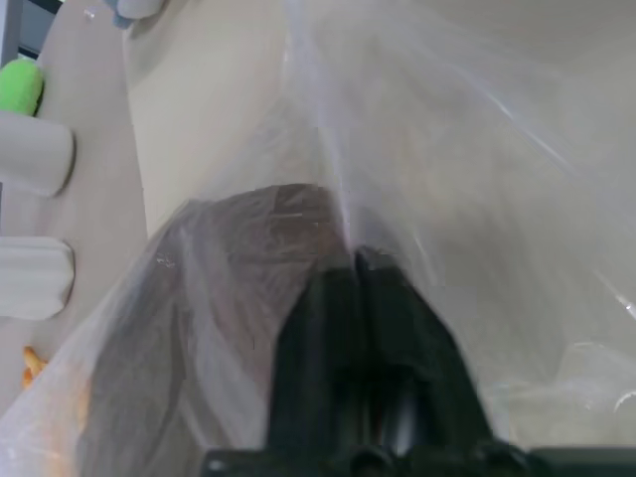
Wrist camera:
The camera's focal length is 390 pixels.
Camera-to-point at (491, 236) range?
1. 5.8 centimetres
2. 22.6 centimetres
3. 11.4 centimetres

3

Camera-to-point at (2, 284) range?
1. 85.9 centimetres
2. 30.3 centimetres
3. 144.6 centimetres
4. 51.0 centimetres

2

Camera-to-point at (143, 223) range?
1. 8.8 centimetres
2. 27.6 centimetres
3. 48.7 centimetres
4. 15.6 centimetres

2

